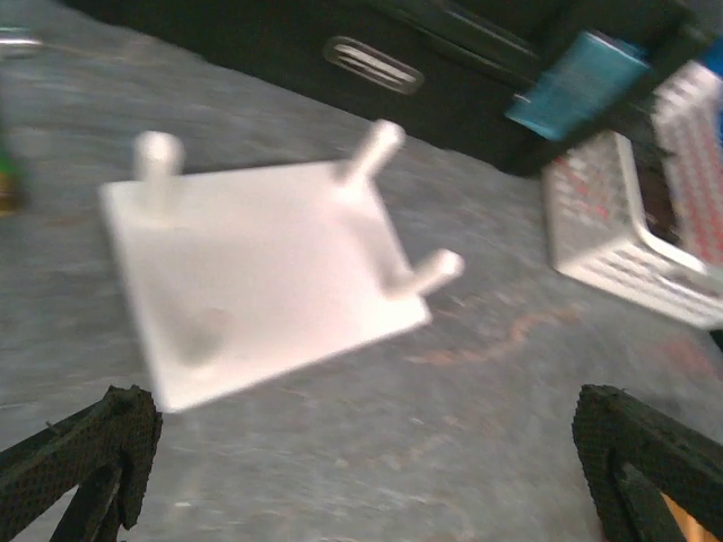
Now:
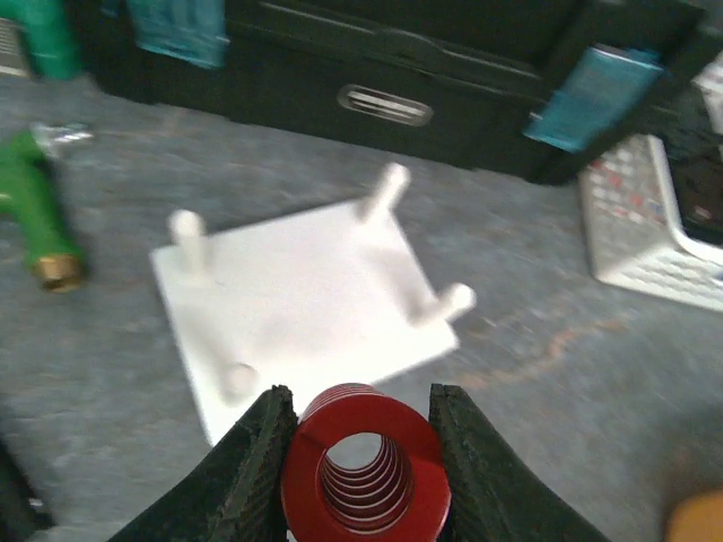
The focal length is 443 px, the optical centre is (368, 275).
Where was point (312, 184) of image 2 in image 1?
[286, 140]
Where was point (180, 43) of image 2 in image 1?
out of view
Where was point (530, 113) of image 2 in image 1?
[515, 94]
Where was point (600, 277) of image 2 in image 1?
[558, 268]
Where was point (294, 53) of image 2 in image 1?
out of view
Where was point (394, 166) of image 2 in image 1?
[385, 123]
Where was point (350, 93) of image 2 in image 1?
[339, 45]
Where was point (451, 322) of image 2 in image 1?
[424, 296]
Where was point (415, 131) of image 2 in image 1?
[398, 99]
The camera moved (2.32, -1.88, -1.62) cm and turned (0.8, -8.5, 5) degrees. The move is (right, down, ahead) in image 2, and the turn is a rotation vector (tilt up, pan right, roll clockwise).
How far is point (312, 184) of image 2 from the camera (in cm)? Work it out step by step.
Same point in image 1: (286, 140)
Lens distortion: small
Corrected for the turn = (286, 140) rotated by (-0.8, 8.5, -5) degrees = (342, 154)
Disparity in x = 342 − 312 = 30 px
Pixels from centre = 342 − 368 = -26 px
Depth = (focal length × move right − pixels from centre × move ahead) ÷ disparity = (443 × 2.32 − (-26) × (-1.62)) ÷ 30 = (1027.76 − 42.12) ÷ 30 = 985.64 ÷ 30 = 32.9 cm
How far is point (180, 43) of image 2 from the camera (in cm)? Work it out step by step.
Same point in image 1: out of view, so can't triangulate
Estimated depth ≈ 25.3 cm
